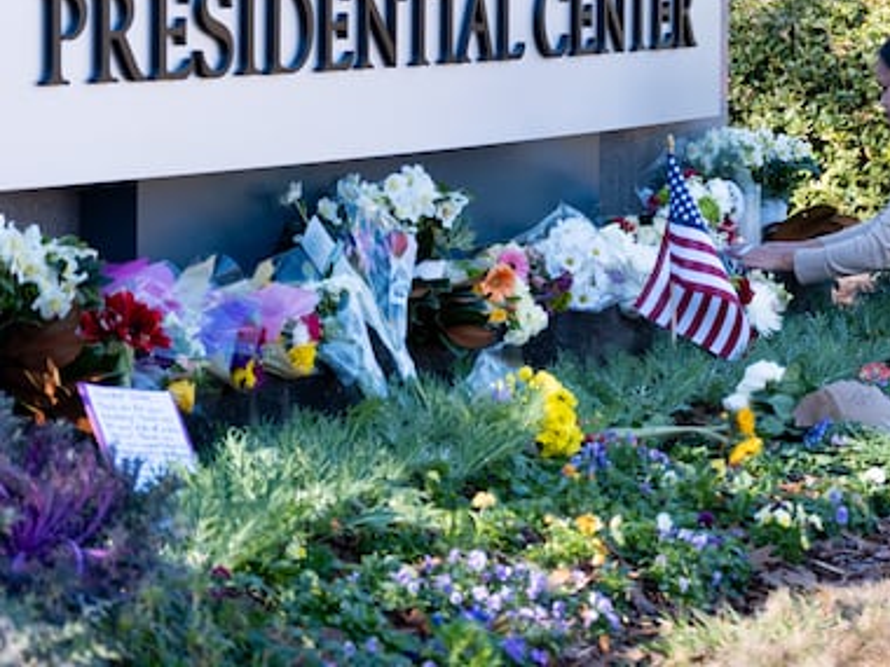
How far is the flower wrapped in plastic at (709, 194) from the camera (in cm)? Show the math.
Edge pixels: (638, 192), (742, 216)
Actual size ≈ 36.1 cm
Apparent size = √((742 − 638)² + (216 − 192)²) = 107 px
Focal length ≈ 2200 px
Distance from the camera = focal length × actual size ÷ apparent size = 2200 × 36.1 ÷ 107 = 742.2 cm
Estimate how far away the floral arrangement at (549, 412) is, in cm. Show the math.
Edge pixels: (531, 367), (568, 458)
Actual size ≈ 23.6 cm
Apparent size = √((568 − 531)² + (458 − 367)²) = 98 px
Distance from the camera = focal length × actual size ÷ apparent size = 2200 × 23.6 ÷ 98 = 529.8 cm
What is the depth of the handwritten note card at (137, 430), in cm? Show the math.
Edge pixels: (103, 385), (142, 488)
Actual size ≈ 23.8 cm
Apparent size = √((142 − 103)² + (488 − 385)²) = 110 px
Distance from the camera = focal length × actual size ÷ apparent size = 2200 × 23.8 ÷ 110 = 476.0 cm
